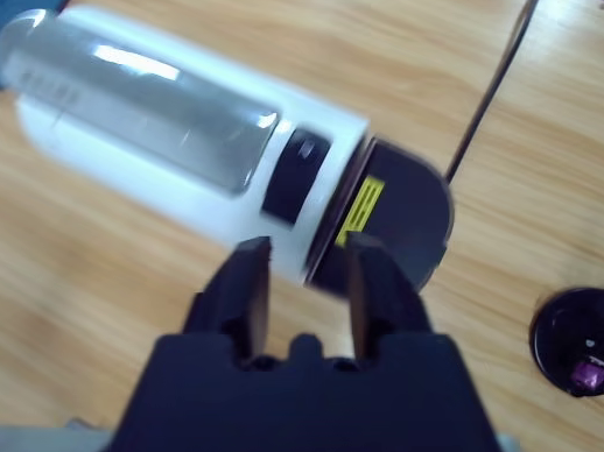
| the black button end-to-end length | 0.046 m |
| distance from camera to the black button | 0.170 m |
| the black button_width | 0.020 m |
